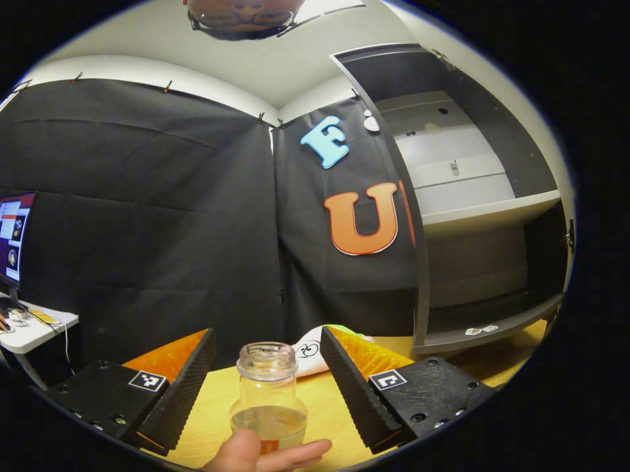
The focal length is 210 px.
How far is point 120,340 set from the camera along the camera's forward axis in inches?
14.13

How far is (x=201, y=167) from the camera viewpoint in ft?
2.458

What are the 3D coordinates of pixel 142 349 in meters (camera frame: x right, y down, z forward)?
(-0.547, 0.446, 0.409)

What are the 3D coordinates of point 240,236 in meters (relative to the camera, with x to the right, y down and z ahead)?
(-0.309, 0.001, 0.824)

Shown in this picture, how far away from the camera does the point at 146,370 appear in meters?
0.054

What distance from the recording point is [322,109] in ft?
3.279

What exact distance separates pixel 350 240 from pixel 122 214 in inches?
33.59

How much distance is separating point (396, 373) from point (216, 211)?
2.793ft

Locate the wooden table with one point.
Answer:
[326,407]

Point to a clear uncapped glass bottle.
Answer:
[268,394]

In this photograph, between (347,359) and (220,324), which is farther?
(220,324)

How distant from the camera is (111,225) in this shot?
1.423ft

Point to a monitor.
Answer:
[4,236]

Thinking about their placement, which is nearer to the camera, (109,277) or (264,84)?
(109,277)

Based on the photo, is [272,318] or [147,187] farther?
[272,318]

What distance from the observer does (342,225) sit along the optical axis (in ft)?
2.741

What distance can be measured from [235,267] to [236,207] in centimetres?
29.7

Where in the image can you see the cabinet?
(483,216)

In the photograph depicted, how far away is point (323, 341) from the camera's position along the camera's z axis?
0.142 metres

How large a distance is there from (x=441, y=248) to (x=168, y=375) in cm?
58.6

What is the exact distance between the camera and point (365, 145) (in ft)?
2.777
